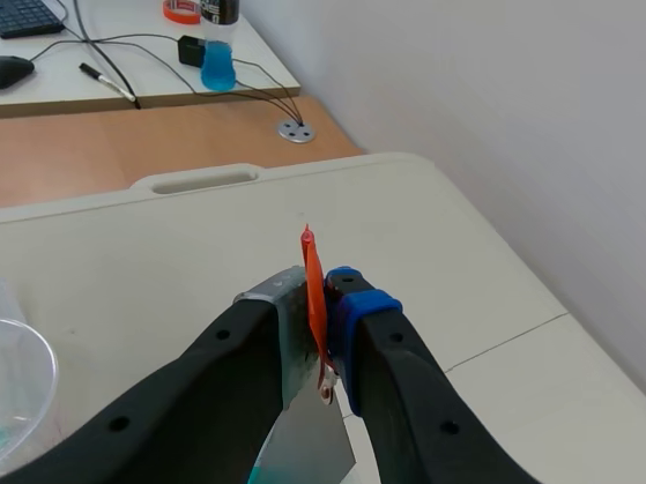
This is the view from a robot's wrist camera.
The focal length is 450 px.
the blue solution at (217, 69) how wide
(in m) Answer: 0.057 m
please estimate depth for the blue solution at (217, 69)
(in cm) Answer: 87.7 cm
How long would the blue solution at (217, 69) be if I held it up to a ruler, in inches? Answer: 3.4 in
